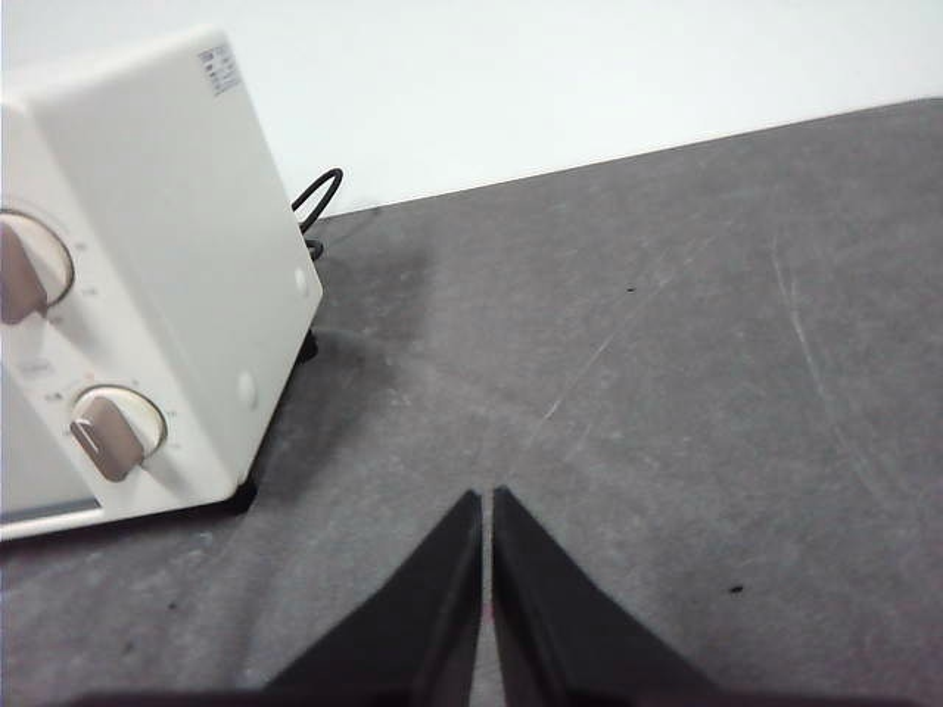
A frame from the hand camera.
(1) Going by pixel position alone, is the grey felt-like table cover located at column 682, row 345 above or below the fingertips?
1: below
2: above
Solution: 2
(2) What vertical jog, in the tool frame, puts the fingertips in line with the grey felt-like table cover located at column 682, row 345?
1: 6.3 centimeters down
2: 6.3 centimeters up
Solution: 1
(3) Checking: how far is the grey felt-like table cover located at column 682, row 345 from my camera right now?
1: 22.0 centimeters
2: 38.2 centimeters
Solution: 2
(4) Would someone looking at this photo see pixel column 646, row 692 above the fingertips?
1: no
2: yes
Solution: 1
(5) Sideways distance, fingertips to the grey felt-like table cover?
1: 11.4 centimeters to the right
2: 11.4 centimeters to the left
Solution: 1
